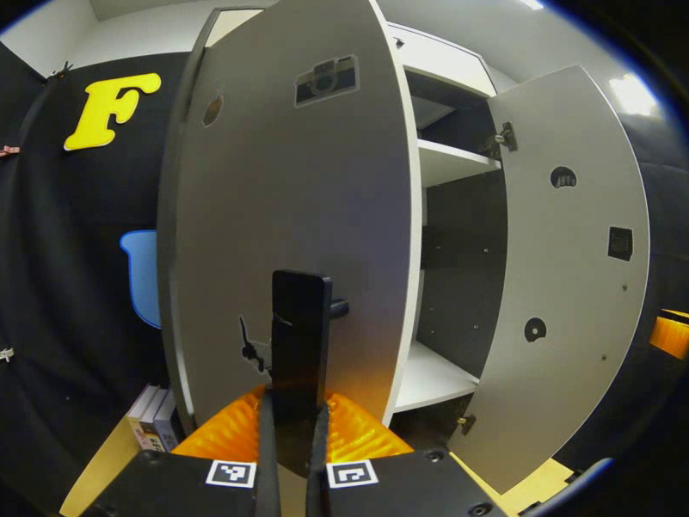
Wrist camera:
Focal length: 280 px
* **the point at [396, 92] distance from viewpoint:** 11 centimetres
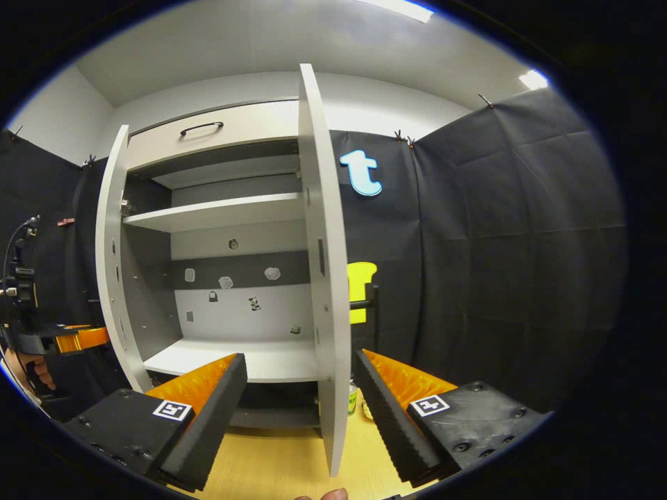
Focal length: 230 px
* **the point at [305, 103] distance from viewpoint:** 22 centimetres
